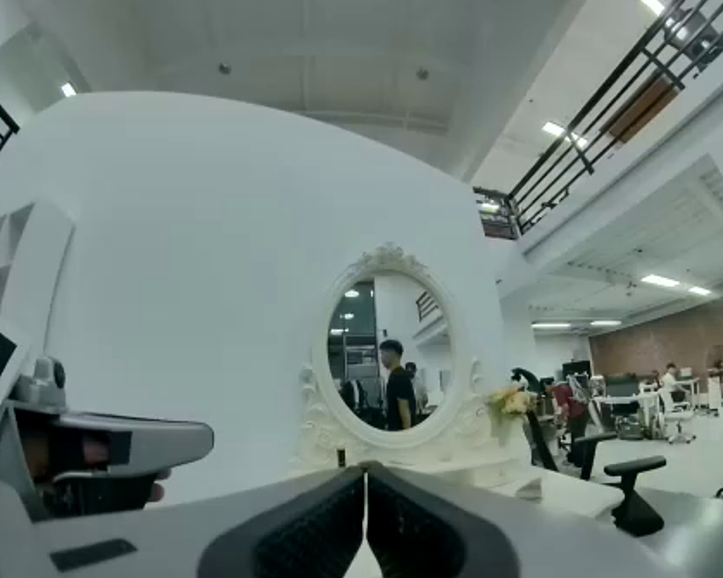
**Camera-wise, the surface at [423, 425] or the surface at [396, 95], which is closer?**
The surface at [423, 425]

**I'm wondering how far the surface at [144, 330] is from the surface at [423, 425]. In inches, please. No need to be exact. Don't use digits.**
Thirty-eight inches

**From the camera, how far is the surface at [332, 247] in inches? No need to be exact. Don't use digits.**
Thirty-eight inches

